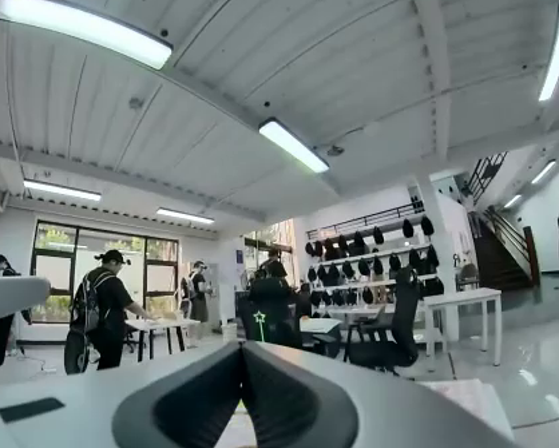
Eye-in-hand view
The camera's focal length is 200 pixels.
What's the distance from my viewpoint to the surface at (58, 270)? 2.67 meters
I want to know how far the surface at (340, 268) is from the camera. 3.48 meters
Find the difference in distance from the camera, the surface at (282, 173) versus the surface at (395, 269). 0.65 meters
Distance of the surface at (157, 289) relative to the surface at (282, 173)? 4.11 meters
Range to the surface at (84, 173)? 2.17 meters
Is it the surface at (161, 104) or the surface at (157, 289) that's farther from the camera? The surface at (157, 289)
